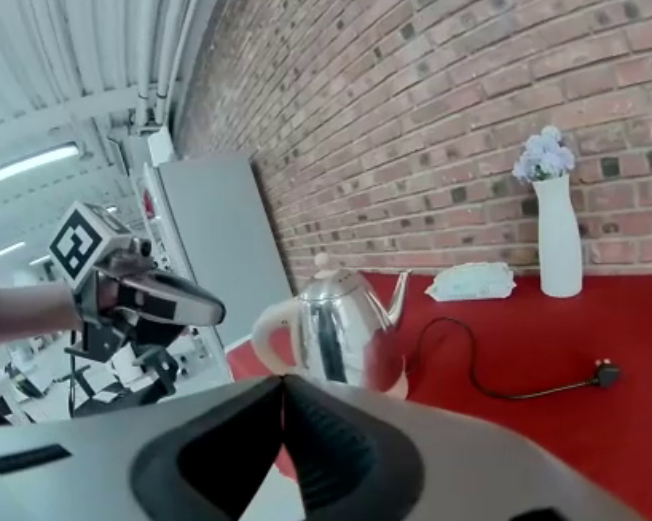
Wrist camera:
> Can you tell if point (193, 301) is more than 3in away from the camera? Format: JSON
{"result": true}
> Can you tell if point (276, 230) is more than 40in away from the camera? Format: JSON
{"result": true}
> Can you tell if point (450, 220) is more than 40in away from the camera? Format: JSON
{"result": false}
> Can you tell if point (88, 321) is more than 4in away from the camera? Format: JSON
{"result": true}
> Can you tell if point (286, 83) is more than 20in away from the camera? Format: JSON
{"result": true}
> Can you tell if point (338, 311) is more than 30in away from the camera? Format: JSON
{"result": false}
> What's the range from the camera to point (101, 177), in inches? Format: JSON
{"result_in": 115.2}
